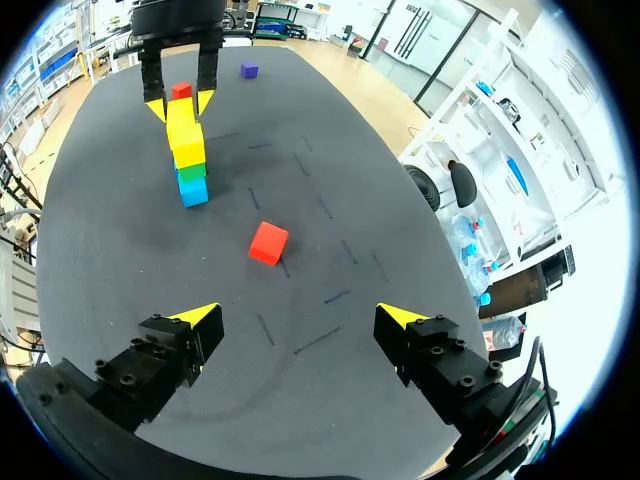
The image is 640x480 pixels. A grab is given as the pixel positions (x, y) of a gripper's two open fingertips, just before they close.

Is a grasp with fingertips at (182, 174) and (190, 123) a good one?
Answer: No

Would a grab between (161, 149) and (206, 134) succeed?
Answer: Yes

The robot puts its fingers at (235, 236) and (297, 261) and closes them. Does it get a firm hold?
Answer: Yes

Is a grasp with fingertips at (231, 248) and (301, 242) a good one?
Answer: Yes

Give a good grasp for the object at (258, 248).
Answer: [[245, 237], [289, 256]]

